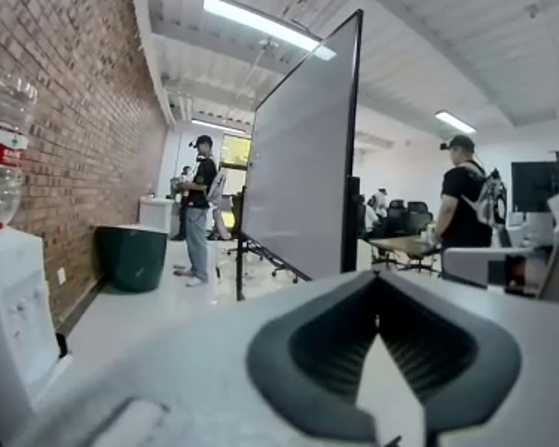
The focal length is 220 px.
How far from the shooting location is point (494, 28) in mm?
823

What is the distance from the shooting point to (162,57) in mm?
2513

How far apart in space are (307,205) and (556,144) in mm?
4109

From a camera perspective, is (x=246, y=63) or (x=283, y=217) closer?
(x=283, y=217)

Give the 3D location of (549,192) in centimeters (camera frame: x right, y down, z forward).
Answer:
(280.8, -11.7, 127.1)

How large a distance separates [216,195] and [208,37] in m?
1.700

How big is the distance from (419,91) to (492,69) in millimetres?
1079

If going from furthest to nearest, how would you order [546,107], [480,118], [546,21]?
[480,118], [546,107], [546,21]

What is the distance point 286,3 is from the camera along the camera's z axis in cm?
137.7

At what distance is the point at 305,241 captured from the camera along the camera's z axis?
0.707 metres

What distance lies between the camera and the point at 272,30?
1.341 metres

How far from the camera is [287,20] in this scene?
158.3cm

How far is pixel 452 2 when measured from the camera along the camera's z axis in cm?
79.7

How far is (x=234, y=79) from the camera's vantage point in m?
2.963

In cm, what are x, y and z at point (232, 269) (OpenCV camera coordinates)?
(-57.4, 56.2, 293.6)

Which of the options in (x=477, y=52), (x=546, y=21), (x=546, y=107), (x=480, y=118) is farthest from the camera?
(x=480, y=118)

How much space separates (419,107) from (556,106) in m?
2.359

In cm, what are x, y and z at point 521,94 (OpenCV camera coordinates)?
(313.1, -159.1, 146.7)

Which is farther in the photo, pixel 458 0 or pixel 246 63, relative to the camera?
pixel 246 63

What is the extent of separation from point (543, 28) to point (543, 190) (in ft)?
5.810

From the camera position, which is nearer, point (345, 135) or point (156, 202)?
point (345, 135)

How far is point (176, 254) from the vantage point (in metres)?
3.267

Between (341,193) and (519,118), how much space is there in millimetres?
4220
